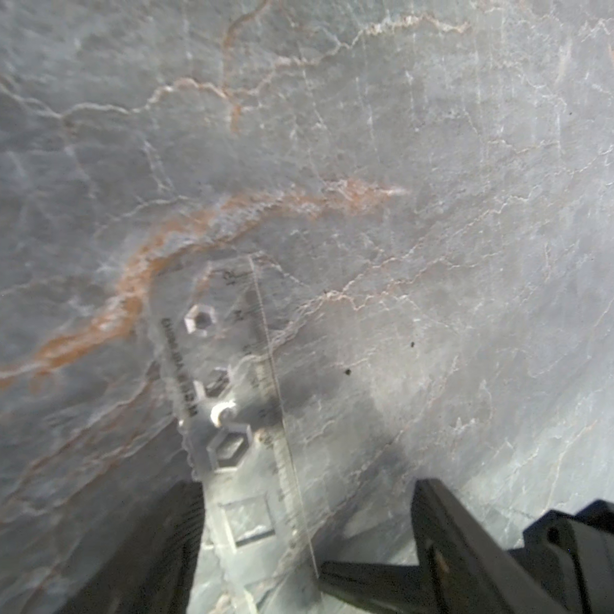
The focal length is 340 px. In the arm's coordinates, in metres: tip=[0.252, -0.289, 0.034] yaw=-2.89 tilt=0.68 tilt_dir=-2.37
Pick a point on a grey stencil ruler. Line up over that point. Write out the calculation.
Grey stencil ruler: pixel (254, 574)
Spot straight below the gripper: (265, 464)
Error right in the image ≈ -0.005 m
Error up in the image ≈ -0.036 m
Image right, in the arm's axes = (cos(yaw), sin(yaw)) = (cos(-2.89), sin(-2.89)) = (-0.969, -0.249)
Image up, in the arm's axes = (-sin(yaw), cos(yaw)) = (0.249, -0.969)
Move = error right × image right + error up × image up = -0.005 × (-0.969, -0.249) + (-0.036) × (0.249, -0.969) = (-0.004, 0.036) m
New position = tip + move = (0.252, -0.289) + (-0.004, 0.036) = (0.248, -0.253) m
Distance to move = √((-0.004)² + 0.036²) = 0.036 m
Lined up to begin with (within 0.02 m)? 0.036 ≥ 0.02, so no
